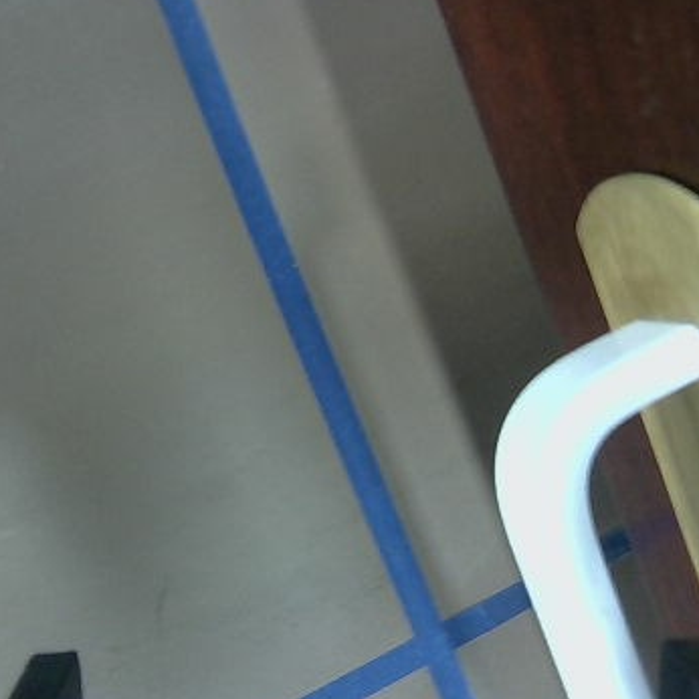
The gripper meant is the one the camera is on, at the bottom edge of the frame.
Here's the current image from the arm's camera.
Input: Give the two-axis move, ignoring depth, that centers the gripper on the white loop handle near (x=594, y=388).
Output: 3.1 cm to the right and 5.2 cm up
Input: Report the depth value at the white loop handle near (x=594, y=388).
Output: 13.4 cm
Input: The brass plate near (x=657, y=247), relative to the gripper: left side or right side?
Output: Right
